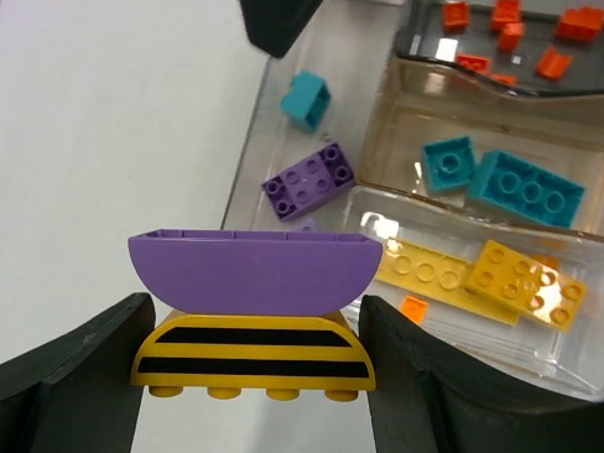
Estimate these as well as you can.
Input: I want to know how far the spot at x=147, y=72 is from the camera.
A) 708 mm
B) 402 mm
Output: B) 402 mm
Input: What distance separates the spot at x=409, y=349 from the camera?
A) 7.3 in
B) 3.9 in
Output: B) 3.9 in
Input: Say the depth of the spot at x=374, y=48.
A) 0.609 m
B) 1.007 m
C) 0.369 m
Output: C) 0.369 m
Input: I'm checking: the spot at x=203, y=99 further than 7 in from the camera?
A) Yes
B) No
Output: A) Yes
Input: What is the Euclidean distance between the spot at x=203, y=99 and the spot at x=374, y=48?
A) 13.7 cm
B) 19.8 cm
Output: A) 13.7 cm
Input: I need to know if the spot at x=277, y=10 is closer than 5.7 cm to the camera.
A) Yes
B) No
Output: B) No
